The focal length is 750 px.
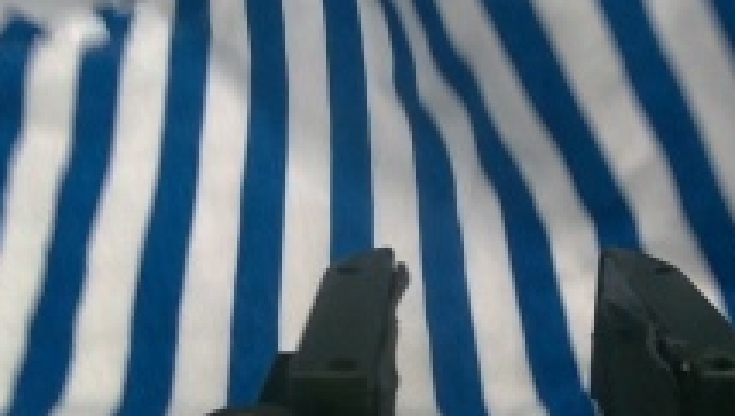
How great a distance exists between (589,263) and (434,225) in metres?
0.034

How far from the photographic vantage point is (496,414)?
13.0 cm

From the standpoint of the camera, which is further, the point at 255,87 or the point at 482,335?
the point at 255,87

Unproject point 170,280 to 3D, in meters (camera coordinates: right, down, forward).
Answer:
(-0.038, 0.014, 0.149)

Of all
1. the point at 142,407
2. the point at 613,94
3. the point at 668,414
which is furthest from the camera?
the point at 613,94

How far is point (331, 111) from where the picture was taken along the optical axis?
0.175 m

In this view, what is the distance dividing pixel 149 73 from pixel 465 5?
0.244ft

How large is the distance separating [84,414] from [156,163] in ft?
0.186

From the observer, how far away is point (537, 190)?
0.162 metres

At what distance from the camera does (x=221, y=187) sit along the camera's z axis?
162mm

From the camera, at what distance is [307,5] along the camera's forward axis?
0.629ft

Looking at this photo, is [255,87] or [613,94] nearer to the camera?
[613,94]

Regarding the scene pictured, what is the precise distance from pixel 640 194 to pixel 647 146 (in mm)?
10

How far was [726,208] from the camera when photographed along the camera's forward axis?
150 millimetres

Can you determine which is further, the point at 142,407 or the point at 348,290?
the point at 142,407

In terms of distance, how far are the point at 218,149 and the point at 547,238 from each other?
74 millimetres

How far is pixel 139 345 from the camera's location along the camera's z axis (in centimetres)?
14.0

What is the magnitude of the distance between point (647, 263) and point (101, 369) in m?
0.097

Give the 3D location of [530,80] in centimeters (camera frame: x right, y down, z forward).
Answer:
(3.5, -2.7, 16.0)

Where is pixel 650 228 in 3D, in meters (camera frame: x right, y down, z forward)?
(0.061, 0.004, 0.156)

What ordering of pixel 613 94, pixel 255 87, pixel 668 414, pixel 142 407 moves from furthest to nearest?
1. pixel 255 87
2. pixel 613 94
3. pixel 142 407
4. pixel 668 414

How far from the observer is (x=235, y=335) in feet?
0.465

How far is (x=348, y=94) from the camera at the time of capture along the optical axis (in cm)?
17.7
